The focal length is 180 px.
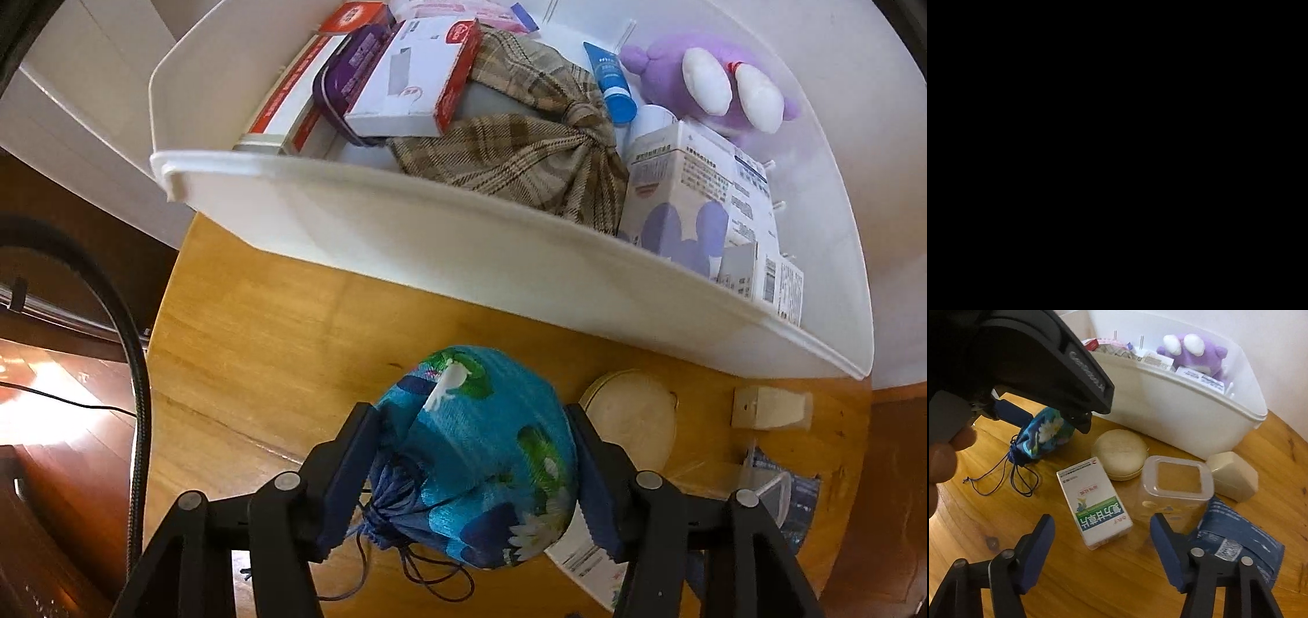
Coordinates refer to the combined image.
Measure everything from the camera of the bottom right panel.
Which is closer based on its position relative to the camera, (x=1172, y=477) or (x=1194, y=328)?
(x=1172, y=477)

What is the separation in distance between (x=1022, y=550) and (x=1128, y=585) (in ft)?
0.307

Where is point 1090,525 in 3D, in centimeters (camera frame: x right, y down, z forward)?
(-1.9, 4.3, 12.0)

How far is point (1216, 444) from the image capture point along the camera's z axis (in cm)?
15.8

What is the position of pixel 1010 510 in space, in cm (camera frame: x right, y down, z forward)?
(-10.1, 4.4, 14.3)

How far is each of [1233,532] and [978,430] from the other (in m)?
0.314

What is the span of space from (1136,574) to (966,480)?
20.5 cm

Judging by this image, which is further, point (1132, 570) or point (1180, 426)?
point (1180, 426)

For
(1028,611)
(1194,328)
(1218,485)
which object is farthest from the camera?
(1194,328)

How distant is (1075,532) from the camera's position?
14.1cm

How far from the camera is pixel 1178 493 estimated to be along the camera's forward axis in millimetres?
109

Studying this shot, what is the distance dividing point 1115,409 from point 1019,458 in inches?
4.35

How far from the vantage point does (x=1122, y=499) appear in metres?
0.157

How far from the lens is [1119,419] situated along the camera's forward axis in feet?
0.641

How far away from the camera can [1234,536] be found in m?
0.116

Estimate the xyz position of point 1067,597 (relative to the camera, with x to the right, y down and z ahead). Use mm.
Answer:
(-37, 106, 110)

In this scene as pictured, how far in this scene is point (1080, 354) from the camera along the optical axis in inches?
3.18

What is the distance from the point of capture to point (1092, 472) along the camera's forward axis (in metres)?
0.144

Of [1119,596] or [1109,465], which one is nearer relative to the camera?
[1119,596]

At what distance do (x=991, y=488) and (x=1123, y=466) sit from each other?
13.8 cm

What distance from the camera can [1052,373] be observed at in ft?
0.250

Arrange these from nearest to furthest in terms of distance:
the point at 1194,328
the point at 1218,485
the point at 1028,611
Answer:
the point at 1028,611, the point at 1218,485, the point at 1194,328

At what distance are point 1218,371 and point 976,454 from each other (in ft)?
1.201
